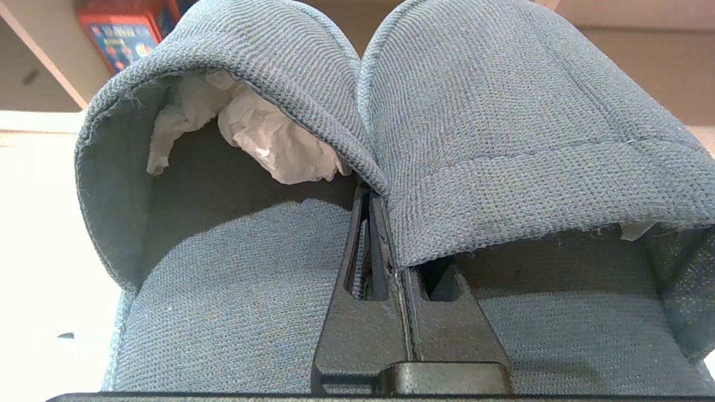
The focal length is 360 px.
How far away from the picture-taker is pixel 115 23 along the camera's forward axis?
0.670 m

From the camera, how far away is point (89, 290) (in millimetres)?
683

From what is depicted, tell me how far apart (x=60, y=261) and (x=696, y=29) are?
5.846 feet

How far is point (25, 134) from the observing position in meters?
0.780

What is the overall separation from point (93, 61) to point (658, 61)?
1430 millimetres

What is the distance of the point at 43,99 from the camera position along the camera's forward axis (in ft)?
2.588

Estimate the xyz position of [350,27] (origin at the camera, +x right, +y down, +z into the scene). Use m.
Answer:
(-0.017, -0.449, 0.925)

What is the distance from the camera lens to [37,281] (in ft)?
2.260

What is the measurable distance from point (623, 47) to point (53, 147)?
152.4cm

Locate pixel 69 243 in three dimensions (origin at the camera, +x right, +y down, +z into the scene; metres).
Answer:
(-0.580, 0.084, 0.722)

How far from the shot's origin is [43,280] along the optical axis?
0.689 m

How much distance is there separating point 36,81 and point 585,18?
1461 mm

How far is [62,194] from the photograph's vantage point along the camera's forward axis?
0.767 metres

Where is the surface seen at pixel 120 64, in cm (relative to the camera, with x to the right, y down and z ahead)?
(-48.9, -28.5, 74.2)

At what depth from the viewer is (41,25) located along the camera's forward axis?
0.589 metres

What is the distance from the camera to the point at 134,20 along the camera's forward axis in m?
0.667
